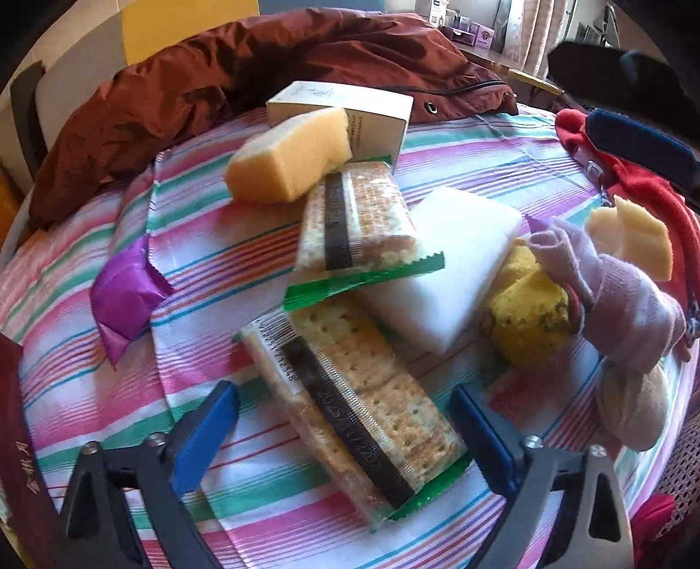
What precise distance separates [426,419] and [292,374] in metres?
0.05

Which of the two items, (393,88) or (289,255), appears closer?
(289,255)

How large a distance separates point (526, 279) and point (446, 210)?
5.6cm

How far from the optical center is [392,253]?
0.327 ft

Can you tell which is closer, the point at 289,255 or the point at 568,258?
the point at 568,258

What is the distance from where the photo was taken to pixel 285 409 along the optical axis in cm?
9.7

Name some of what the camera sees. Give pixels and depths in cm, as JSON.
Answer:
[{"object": "striped cloth", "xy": [460, 148], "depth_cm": 20.4}, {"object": "cream carton", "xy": [350, 111], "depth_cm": 13.9}]

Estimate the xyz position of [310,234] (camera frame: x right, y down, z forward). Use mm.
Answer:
(-14, -31, 113)

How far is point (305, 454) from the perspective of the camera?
0.327 ft

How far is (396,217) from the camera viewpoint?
0.359ft

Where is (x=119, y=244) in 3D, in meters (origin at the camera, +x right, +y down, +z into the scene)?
(-0.175, -0.048, 0.151)

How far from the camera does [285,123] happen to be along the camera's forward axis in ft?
0.43

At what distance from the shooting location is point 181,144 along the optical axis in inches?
7.71

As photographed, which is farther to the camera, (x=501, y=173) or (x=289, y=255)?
(x=501, y=173)

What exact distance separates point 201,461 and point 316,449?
42 millimetres

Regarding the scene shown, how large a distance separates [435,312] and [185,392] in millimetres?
117

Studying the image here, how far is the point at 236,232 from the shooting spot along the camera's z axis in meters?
0.15

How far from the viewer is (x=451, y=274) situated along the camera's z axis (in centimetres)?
10.7
